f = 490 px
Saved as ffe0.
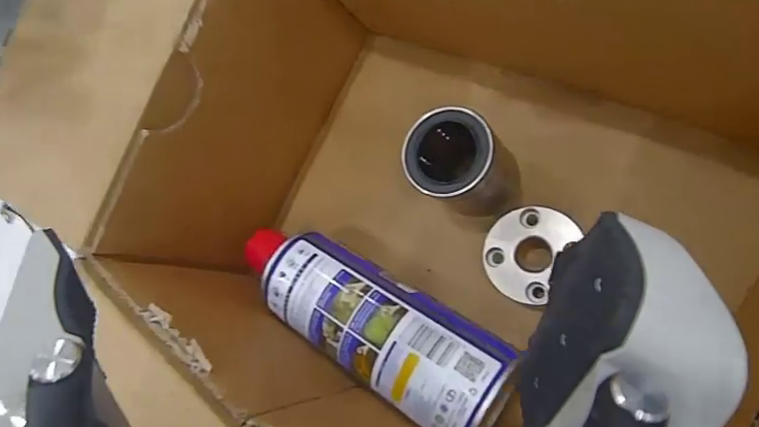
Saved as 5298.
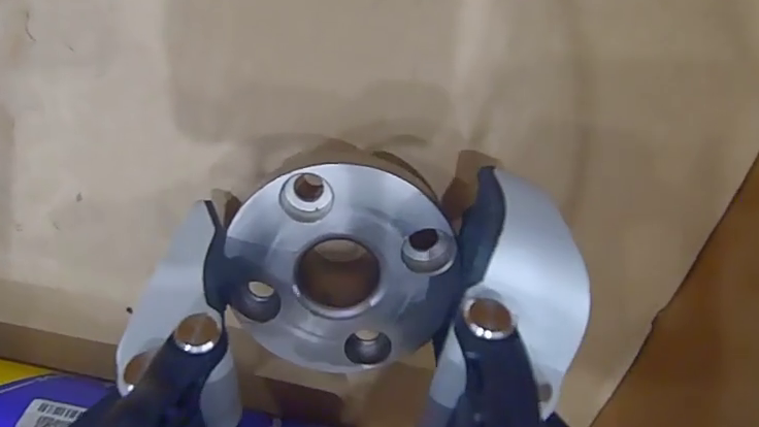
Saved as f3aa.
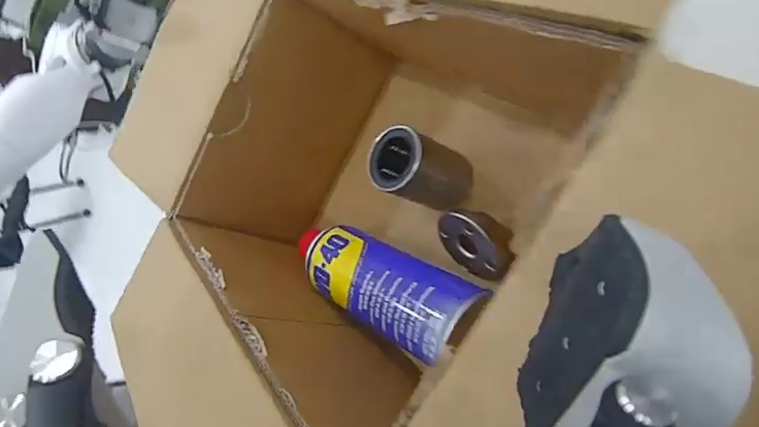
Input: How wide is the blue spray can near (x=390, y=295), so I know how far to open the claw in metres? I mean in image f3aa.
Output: 0.06 m
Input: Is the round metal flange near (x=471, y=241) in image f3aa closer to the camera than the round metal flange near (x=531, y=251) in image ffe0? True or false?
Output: false
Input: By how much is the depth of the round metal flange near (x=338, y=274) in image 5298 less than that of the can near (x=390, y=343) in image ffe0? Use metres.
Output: 0.15 m
